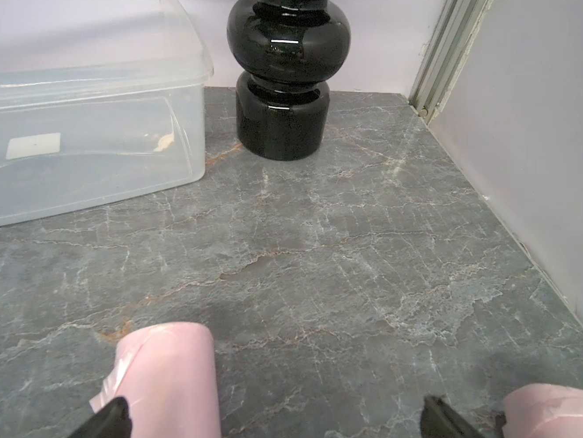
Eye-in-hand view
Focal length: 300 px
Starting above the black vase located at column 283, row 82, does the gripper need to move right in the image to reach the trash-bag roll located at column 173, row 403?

no

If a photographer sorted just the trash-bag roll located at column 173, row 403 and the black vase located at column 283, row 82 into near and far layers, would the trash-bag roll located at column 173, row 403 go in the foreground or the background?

the foreground

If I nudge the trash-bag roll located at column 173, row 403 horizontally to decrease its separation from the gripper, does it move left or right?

right

